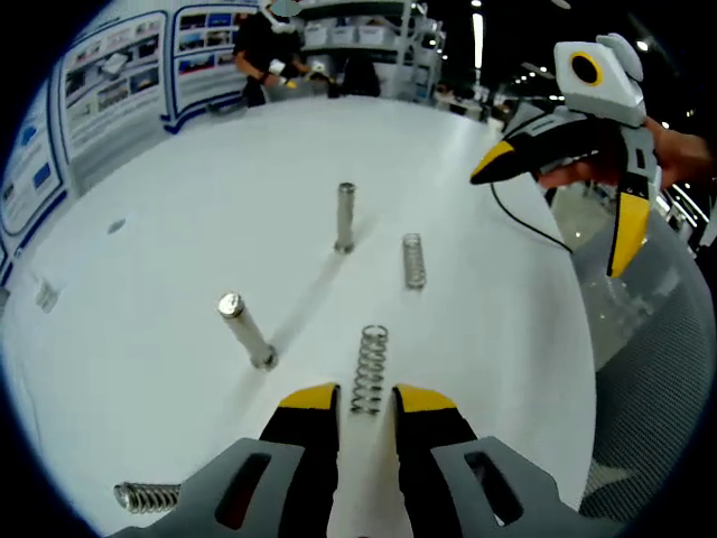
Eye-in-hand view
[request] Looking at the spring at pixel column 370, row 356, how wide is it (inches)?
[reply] Roughly 0.6 inches.
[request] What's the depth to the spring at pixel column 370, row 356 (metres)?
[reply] Roughly 0.137 metres.
